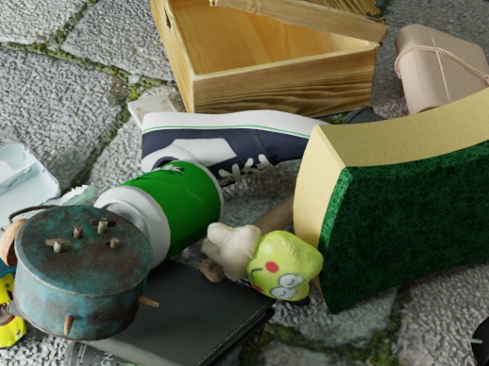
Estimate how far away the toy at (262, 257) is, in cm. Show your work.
Edge pixels: (204, 240), (318, 274)
Actual size across the line of sight ≈ 11.4 cm
Apparent size = √((318 − 204)² + (274 − 240)²) = 119 px
Focal length ≈ 870 px
Distance from the camera = focal length × actual size ÷ apparent size = 870 × 11.4 ÷ 119 = 83.3 cm
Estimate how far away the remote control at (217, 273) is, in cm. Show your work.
Edge pixels: (200, 265), (309, 305)
Actual size across the line of sight ≈ 12.0 cm
Apparent size = √((309 − 200)² + (305 − 265)²) = 116 px
Distance from the camera = focal length × actual size ÷ apparent size = 870 × 12.0 ÷ 116 = 90.0 cm
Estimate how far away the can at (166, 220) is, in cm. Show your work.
Edge pixels: (95, 205), (222, 198)
Actual size across the line of sight ≈ 13.0 cm
Apparent size = √((222 − 95)² + (205 − 198)²) = 127 px
Distance from the camera = focal length × actual size ÷ apparent size = 870 × 13.0 ÷ 127 = 89.1 cm
